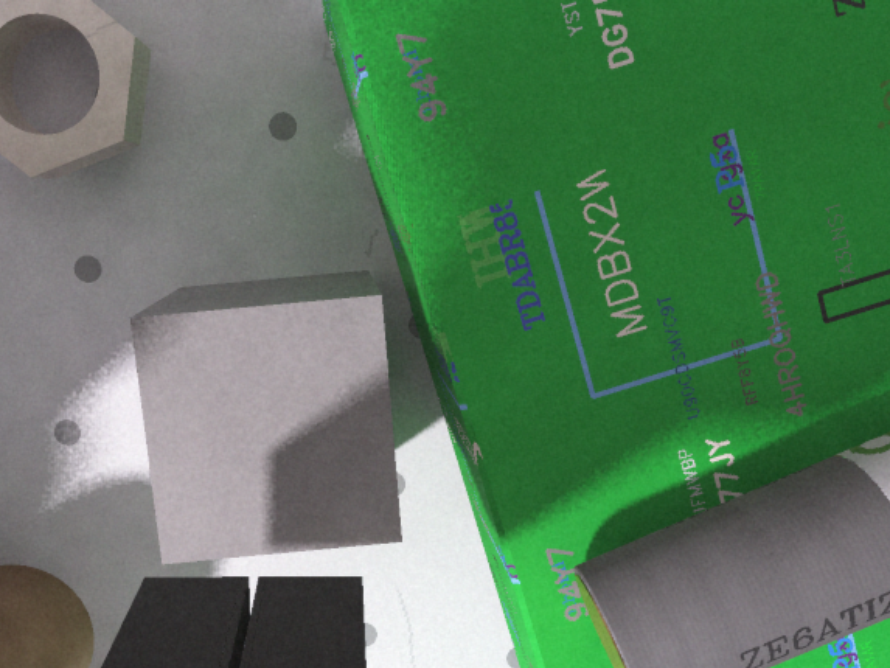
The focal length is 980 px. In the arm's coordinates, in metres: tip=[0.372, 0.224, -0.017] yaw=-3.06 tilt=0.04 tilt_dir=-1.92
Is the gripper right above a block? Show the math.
Block: at (267, 417)
Going straight down, the gripper lands at: (281, 475)
Gap right in the image: about 0.001 m
Gap up in the image: about 0.020 m
Image right, in the arm's axes = (cos(yaw), sin(yaw)) = (cos(-3.06), sin(-3.06)) = (-0.997, -0.082)
Image up, in the arm's axes = (-sin(yaw), cos(yaw)) = (0.082, -0.997)
Move = gap right * image right + gap up * image up = 0.001 * (-0.997, -0.082) + 0.020 * (0.082, -0.997) = (0.001, -0.020) m
Target = tip + move = (0.372, 0.224) + (0.001, -0.020) = (0.373, 0.204) m
Distance to move = sqrt(0.001^2 + (-0.020)^2) = 0.02002 m
Lined up (within 0.02 m)? 0.02002 >= 0.02, so no
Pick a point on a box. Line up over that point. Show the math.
Box: at (698, 305)
Going straight down, the gripper lands at: (281, 475)
Gap right in the image: about 0.052 m
Gap up in the image: about 0.034 m
Image right, in the arm's axes = (cos(yaw), sin(yaw)) = (cos(-3.06), sin(-3.06)) = (-0.997, -0.082)
Image up, in the arm's axes = (-sin(yaw), cos(yaw)) = (0.082, -0.997)
Move = gap right * image right + gap up * image up = 0.052 * (-0.997, -0.082) + 0.034 * (0.082, -0.997) = (-0.049, -0.038) m
Target = tip + move = (0.372, 0.224) + (-0.049, -0.038) = (0.323, 0.186) m
Distance to move = sqrt((-0.049)^2 + (-0.038)^2) = 0.062 m
Lined up before the move (within 0.02 m)? 0.062 >= 0.02, so no
